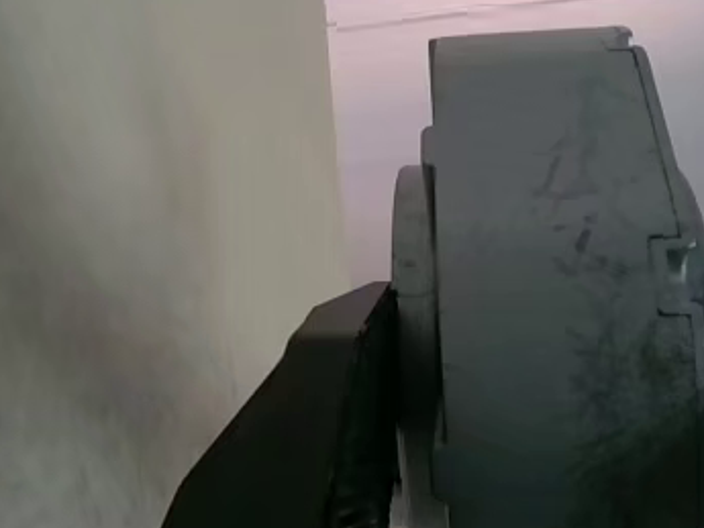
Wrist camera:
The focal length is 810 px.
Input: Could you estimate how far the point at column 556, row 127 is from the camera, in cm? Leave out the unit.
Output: 10.0
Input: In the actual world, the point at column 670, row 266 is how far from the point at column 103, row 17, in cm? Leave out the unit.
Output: 22.8
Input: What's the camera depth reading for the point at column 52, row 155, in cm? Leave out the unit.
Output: 21.8
